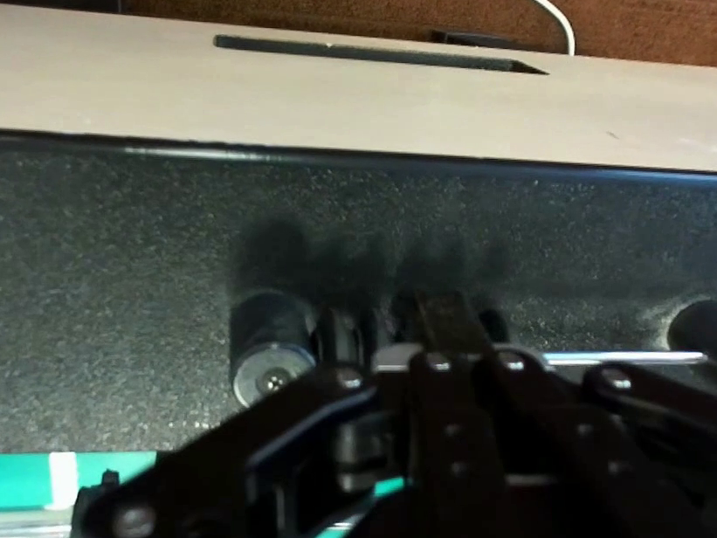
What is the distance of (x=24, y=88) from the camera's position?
0.211 m

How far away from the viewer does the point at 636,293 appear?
238 millimetres

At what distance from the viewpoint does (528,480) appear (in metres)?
0.100

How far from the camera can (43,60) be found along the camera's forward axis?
0.846 ft

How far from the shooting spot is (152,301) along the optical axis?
198 mm

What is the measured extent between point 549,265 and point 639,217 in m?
0.034

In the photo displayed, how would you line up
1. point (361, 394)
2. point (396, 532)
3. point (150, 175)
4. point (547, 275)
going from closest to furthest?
point (396, 532), point (361, 394), point (150, 175), point (547, 275)

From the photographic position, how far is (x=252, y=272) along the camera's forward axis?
0.660 ft

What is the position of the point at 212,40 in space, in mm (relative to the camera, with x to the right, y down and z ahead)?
(-84, -131, 362)

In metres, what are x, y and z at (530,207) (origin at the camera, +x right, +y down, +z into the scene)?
(0.056, -0.020, 0.212)

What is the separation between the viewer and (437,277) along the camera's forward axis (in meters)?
0.217

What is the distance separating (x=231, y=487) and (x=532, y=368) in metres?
0.066

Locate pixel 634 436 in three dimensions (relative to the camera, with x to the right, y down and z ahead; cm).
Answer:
(4.9, 3.0, 11.8)

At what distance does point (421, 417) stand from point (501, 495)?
0.022 metres

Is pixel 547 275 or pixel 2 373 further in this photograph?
pixel 547 275

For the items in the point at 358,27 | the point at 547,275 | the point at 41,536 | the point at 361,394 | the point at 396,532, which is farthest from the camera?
the point at 358,27

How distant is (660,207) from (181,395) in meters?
0.175

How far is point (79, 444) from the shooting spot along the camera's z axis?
21.7cm

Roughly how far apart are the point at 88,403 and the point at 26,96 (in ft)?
0.339

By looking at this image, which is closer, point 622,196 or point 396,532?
point 396,532

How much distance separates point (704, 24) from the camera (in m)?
1.119

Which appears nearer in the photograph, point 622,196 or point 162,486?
point 162,486

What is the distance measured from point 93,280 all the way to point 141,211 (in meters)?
0.027
